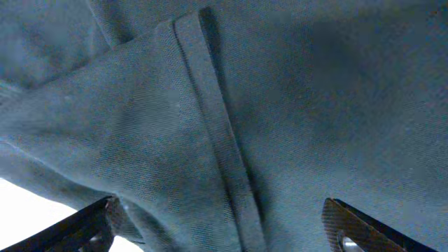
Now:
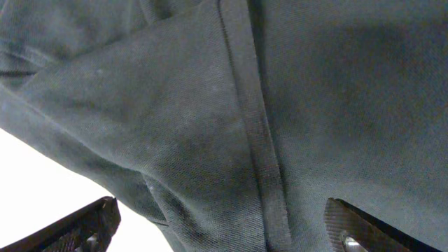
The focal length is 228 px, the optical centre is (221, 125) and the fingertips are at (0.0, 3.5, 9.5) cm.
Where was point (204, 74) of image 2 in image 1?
[166, 92]
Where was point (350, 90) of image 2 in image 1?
[306, 95]
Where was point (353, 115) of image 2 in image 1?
[312, 118]
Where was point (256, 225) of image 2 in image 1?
[230, 234]
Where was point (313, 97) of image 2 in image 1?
[273, 105]
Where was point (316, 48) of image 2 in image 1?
[270, 59]
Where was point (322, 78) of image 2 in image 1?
[279, 86]
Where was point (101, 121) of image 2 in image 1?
[71, 146]
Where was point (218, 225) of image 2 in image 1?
[193, 238]
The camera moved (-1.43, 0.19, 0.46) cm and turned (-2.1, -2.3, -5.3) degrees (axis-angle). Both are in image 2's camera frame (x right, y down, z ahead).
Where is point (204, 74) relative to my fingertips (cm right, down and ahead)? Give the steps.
In image 1: (166, 92)
Lens distortion: small
With the camera's turn undone = (166, 92) rotated by (2.1, 2.3, 5.3) degrees = (179, 79)
Shift in x = 179 - 204 = -25 px
Pixels from centre = 179 - 221 = -42 px
Depth = (focal length * move right - pixels from centre * move ahead) / shift = (228 * (-1.43) - (-42) * 0.46) / (-25) = (-326.04 - (-19.32)) / (-25) = -306.72 / (-25) = 12.3 cm
Right of the camera = (x - centre x) * depth / focal length = (204 - 221) * 12.3 / 228 = -0.9 cm
Down from the camera = (y - centre y) * depth / focal length = (74 - 125) * 12.3 / 228 = -2.8 cm
Offset = (right, down, depth) - fingertips = (-0.9, -2.8, 12.3) - (0.0, 3.5, 9.5) = (-0.9, -6.3, 2.8) cm
If I closed now, would that point be between the fingertips? no
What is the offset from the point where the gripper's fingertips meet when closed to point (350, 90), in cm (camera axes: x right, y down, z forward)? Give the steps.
In image 1: (306, 95)
Lens distortion: small
With the camera's turn undone = (306, 95) rotated by (2.1, 2.3, 5.3) degrees = (320, 95)
Shift in x = 320 - 350 = -30 px
Pixels from centre = 320 - 221 = 99 px
Depth = (focal length * move right - pixels from centre * move ahead) / shift = (228 * (-1.43) - 99 * 0.46) / (-30) = (-326.04 - 45.54) / (-30) = -371.58 / (-30) = 12.4 cm
Right of the camera = (x - centre x) * depth / focal length = (350 - 221) * 12.4 / 228 = 7.0 cm
Down from the camera = (y - centre y) * depth / focal length = (90 - 125) * 12.4 / 228 = -1.9 cm
Offset = (right, down, depth) - fingertips = (7.0, -1.9, 12.4) - (0.0, 3.5, 9.5) = (7.0, -5.4, 2.9) cm
If I closed now, would that point be between the fingertips? no
